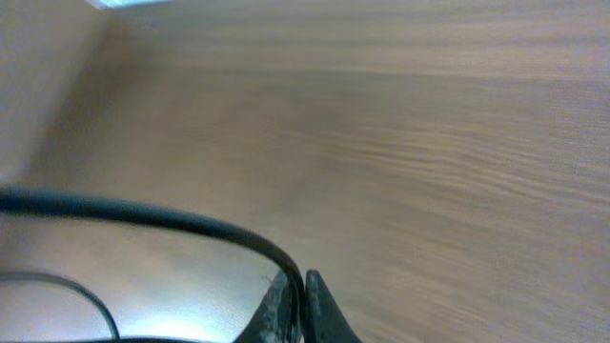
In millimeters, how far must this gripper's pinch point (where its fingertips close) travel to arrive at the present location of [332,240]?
202

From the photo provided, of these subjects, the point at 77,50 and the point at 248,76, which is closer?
the point at 248,76

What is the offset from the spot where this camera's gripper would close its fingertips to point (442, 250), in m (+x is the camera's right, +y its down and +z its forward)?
(0.113, 0.029, 0.153)

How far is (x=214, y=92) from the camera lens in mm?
446

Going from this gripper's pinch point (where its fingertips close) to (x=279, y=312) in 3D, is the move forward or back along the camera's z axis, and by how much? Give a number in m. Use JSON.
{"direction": "back", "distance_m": 0.029}

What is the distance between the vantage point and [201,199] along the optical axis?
386 mm

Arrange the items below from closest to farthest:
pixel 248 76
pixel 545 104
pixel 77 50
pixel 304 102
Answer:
pixel 545 104 < pixel 304 102 < pixel 248 76 < pixel 77 50

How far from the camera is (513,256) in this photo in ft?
0.74

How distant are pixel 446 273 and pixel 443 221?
41 mm

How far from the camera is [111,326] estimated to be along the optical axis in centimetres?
38.3

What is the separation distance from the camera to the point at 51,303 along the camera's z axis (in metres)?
0.45

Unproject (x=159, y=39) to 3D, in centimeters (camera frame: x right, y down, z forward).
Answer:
(-26.5, -24.4, 57.1)

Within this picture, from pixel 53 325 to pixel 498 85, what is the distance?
62.4 cm

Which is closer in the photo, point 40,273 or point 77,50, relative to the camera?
point 40,273

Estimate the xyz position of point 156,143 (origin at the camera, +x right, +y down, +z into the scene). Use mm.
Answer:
(-220, -41, 467)

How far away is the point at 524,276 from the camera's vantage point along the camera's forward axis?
0.22 m

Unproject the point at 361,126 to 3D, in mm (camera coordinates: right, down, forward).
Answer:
(61, -46, 319)

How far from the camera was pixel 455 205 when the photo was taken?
0.26 m

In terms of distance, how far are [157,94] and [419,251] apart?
46.5 cm

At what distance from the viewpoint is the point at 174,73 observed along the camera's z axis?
1.669 ft

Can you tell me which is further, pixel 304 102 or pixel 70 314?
pixel 70 314

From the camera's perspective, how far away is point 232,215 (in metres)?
0.36

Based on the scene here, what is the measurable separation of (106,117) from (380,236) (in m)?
0.54

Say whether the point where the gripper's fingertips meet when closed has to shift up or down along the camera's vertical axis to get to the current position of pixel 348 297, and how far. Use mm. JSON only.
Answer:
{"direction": "down", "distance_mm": 76}

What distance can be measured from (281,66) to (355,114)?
0.442ft

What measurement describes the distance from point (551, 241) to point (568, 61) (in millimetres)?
150

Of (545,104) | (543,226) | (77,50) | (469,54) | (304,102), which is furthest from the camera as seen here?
(77,50)
